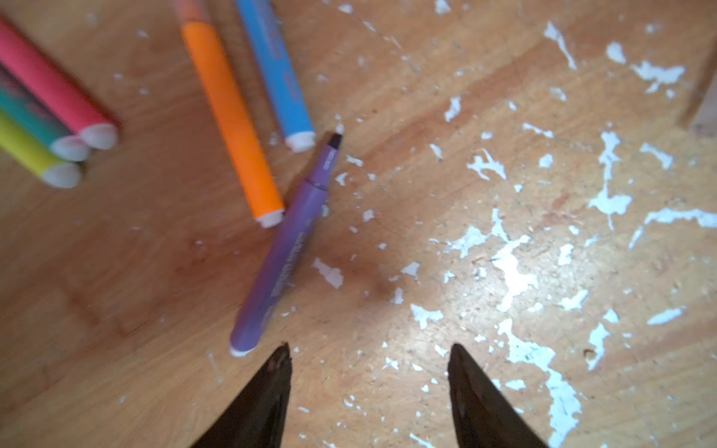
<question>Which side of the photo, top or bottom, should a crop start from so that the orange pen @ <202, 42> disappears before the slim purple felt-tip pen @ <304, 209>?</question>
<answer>top</answer>
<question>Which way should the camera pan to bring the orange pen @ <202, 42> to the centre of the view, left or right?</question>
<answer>left</answer>
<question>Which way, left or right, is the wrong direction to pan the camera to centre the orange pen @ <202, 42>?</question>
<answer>right</answer>
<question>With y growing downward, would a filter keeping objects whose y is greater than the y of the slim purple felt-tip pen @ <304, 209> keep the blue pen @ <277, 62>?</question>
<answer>no</answer>
